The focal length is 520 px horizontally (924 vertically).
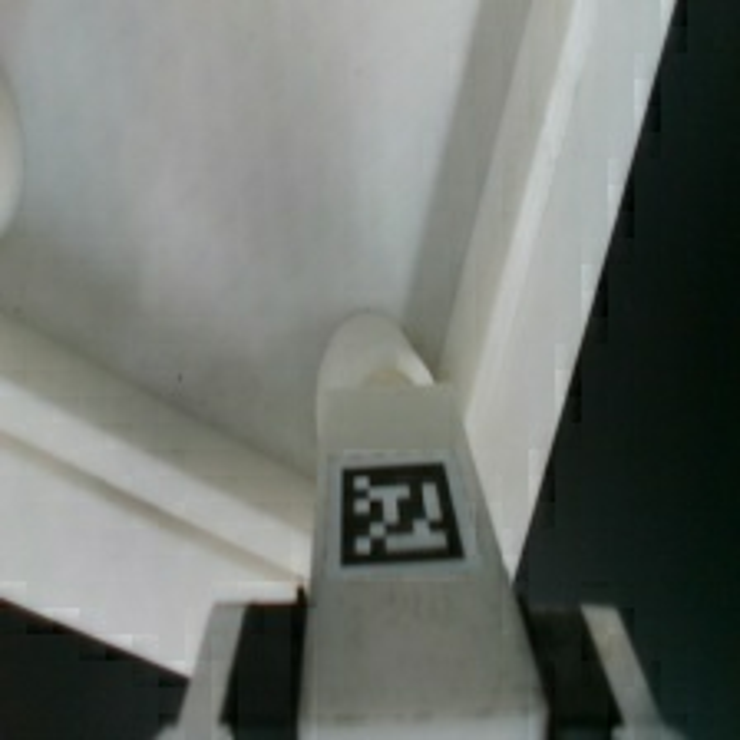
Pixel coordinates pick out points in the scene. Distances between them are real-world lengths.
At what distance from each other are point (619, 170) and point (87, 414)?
0.456 ft

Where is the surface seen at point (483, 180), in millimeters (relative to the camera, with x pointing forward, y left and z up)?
(158, -33, 31)

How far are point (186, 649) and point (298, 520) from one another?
0.033 meters

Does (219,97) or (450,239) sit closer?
(219,97)

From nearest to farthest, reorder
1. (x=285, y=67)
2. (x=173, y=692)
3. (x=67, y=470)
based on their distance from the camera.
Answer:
1. (x=67, y=470)
2. (x=285, y=67)
3. (x=173, y=692)

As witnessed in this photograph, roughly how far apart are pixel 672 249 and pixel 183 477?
16.5 cm

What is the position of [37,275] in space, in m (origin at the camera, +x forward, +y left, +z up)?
(0.134, 0.086, 0.013)

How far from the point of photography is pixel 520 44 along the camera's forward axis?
15.5 cm

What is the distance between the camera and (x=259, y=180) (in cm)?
14.3

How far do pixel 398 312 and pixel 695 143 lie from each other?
11.0 cm

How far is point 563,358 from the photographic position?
145mm

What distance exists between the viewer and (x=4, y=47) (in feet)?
0.410

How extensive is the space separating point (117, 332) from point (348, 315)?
0.063 m

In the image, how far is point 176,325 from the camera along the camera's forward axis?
144 mm

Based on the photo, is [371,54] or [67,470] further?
[371,54]

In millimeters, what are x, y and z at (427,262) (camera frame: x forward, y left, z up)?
(158, -16, 17)

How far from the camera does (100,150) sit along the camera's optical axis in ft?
0.437

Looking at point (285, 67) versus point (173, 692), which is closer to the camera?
point (285, 67)

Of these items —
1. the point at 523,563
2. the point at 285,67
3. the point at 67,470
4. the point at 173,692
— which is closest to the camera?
the point at 67,470

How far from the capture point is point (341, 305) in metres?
0.154

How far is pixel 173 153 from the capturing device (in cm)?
13.7

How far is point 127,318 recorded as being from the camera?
0.140 m

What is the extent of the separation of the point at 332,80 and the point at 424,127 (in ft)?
0.091
